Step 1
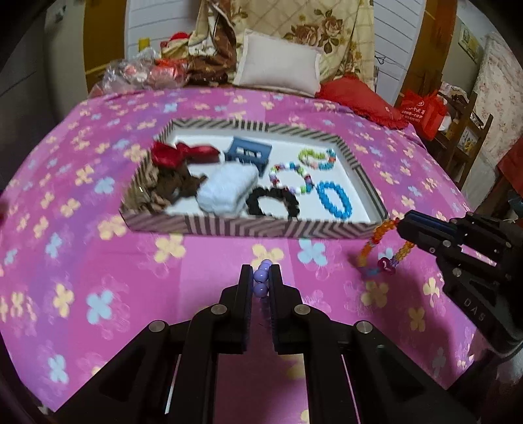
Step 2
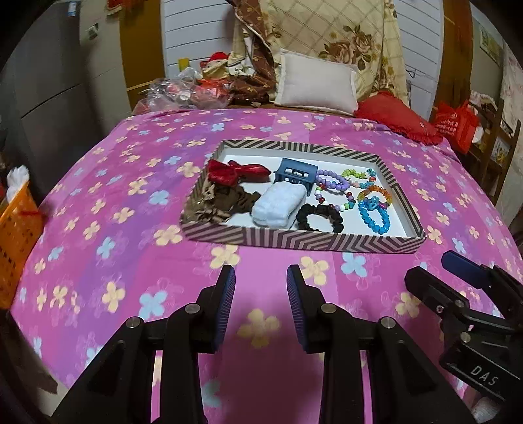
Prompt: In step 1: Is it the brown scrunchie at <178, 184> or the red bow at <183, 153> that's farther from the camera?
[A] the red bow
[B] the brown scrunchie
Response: A

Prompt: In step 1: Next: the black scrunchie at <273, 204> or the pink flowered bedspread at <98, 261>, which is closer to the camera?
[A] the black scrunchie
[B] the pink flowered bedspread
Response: B

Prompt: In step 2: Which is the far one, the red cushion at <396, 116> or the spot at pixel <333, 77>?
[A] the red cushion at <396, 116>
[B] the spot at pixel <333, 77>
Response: B

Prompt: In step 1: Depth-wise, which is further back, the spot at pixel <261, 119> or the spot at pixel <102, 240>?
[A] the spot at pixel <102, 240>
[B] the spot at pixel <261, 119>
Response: B

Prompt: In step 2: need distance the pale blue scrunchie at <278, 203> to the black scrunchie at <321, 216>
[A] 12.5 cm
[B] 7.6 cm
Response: B

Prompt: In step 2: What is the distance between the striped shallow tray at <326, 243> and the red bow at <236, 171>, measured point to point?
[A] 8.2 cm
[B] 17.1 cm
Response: B

